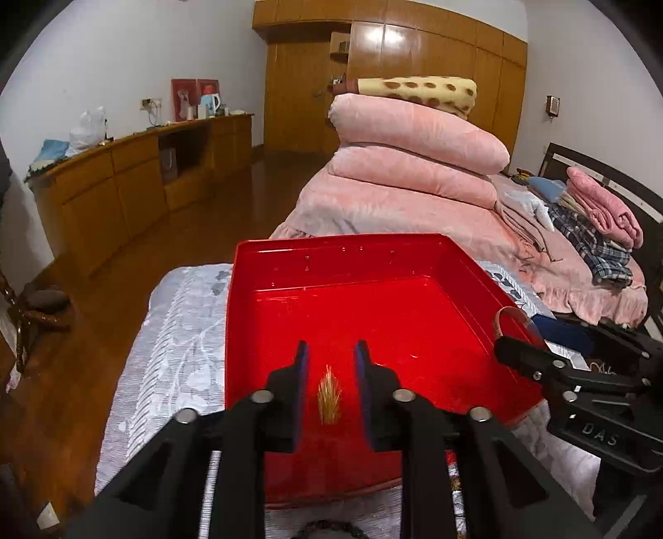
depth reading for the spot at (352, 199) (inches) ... 28
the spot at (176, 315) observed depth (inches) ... 9
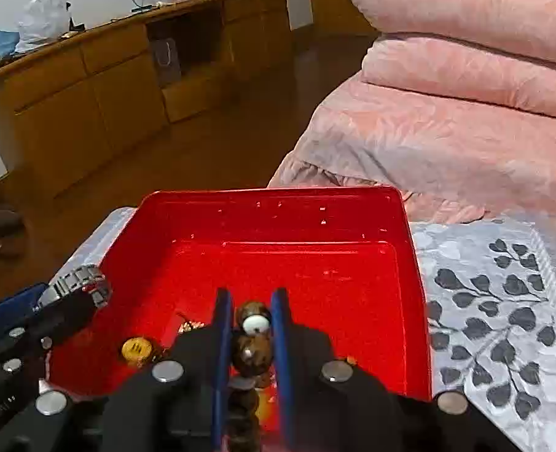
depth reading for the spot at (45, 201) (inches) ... 57
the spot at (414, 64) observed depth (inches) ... 30
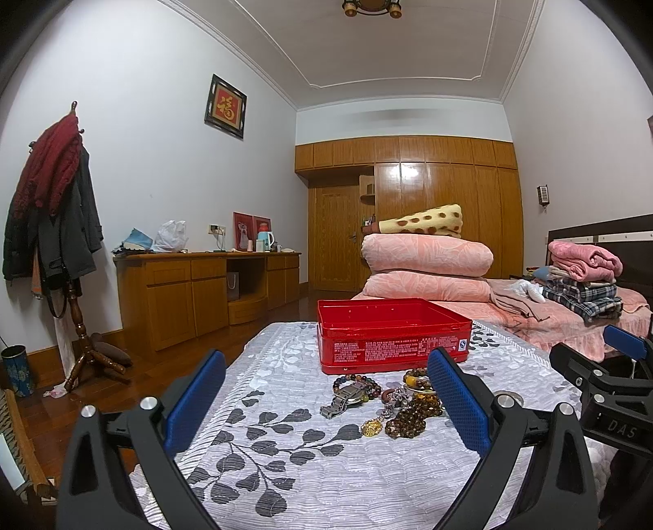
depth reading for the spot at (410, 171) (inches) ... 129
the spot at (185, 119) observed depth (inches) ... 67
